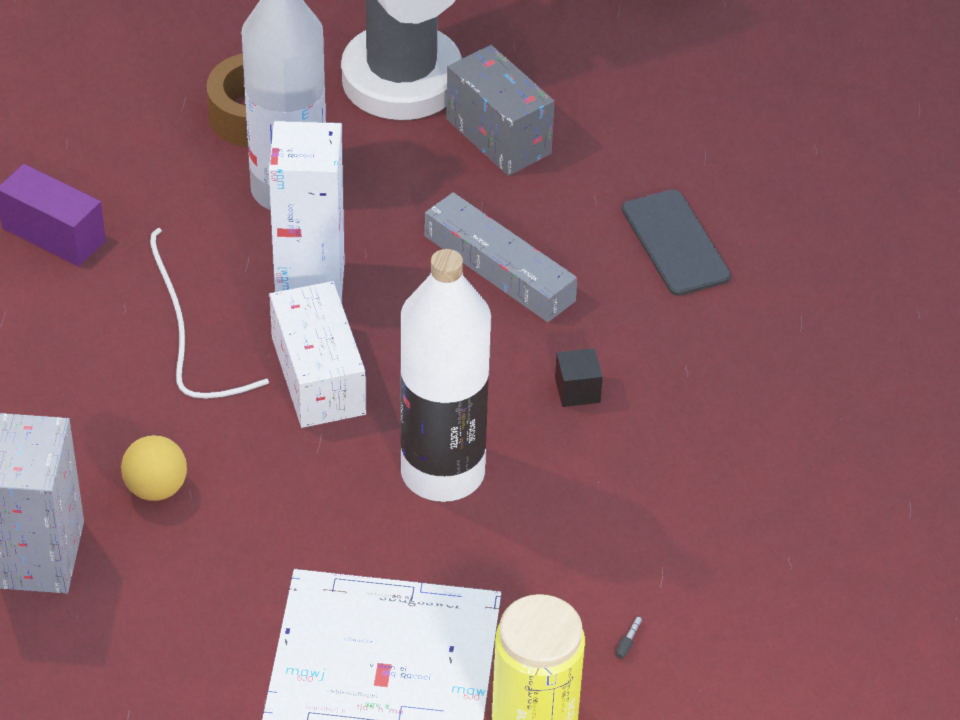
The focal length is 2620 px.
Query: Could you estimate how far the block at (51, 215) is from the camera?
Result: Roughly 2.88 m
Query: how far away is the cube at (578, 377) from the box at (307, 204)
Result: Roughly 0.34 m
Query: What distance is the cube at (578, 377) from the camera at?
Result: Roughly 2.77 m
